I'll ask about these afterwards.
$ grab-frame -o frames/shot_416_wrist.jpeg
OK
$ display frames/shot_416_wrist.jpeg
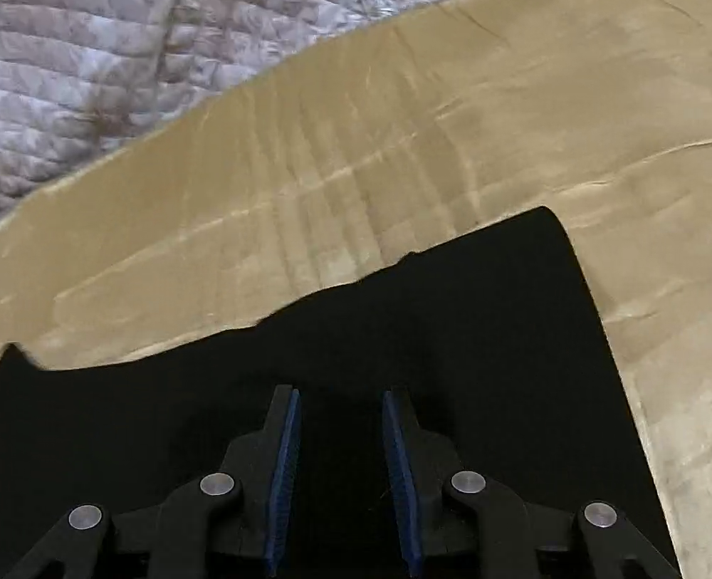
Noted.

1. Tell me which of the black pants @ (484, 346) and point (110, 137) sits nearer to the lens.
black pants @ (484, 346)
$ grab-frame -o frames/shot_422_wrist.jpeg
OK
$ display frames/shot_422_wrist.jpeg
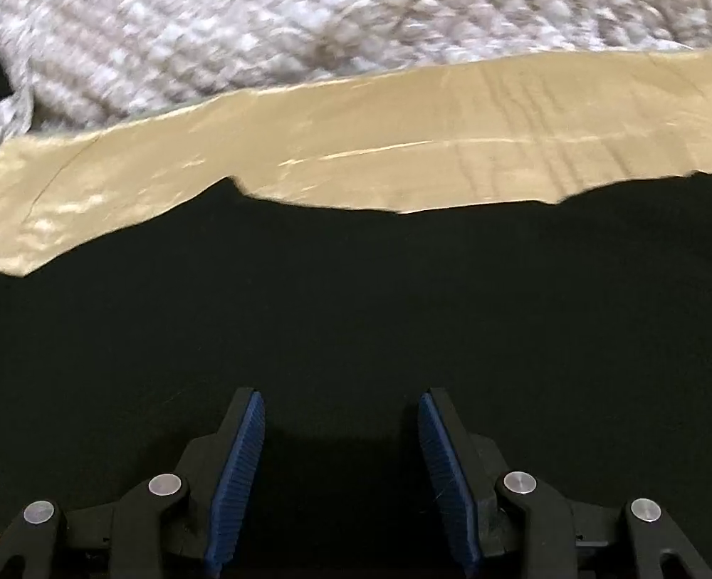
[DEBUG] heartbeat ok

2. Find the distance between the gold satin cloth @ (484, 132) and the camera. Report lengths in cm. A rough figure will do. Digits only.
28
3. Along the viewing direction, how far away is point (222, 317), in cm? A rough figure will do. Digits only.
17
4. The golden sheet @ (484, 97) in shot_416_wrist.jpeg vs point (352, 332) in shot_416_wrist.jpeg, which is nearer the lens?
point (352, 332) in shot_416_wrist.jpeg
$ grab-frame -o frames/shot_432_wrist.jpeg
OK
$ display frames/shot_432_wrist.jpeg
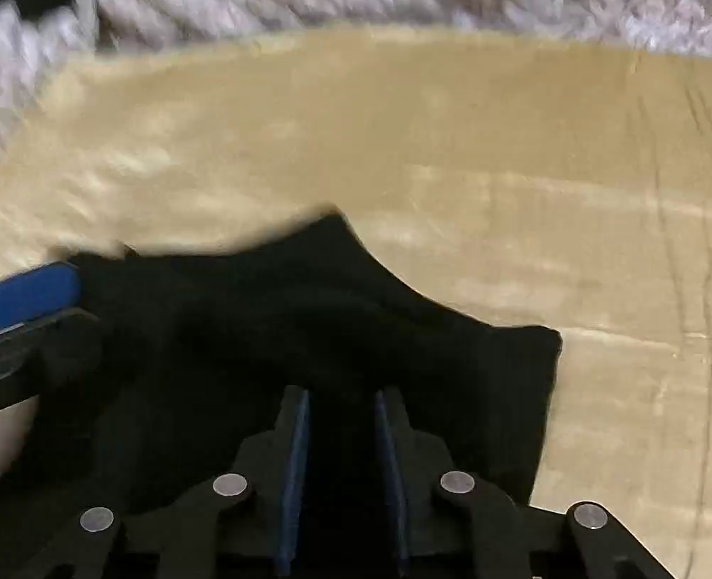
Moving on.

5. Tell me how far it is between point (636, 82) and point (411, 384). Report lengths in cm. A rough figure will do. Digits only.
24
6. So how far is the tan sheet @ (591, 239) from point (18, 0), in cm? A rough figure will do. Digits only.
66
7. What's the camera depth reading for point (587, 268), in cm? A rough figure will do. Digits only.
15
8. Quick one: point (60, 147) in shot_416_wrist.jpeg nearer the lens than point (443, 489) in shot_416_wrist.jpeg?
No
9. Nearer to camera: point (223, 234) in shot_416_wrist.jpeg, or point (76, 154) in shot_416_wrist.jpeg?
point (223, 234) in shot_416_wrist.jpeg
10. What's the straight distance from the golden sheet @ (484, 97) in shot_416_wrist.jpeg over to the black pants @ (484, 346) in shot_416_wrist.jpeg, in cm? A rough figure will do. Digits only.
17
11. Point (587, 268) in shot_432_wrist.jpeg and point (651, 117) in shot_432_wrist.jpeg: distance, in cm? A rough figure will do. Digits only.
12
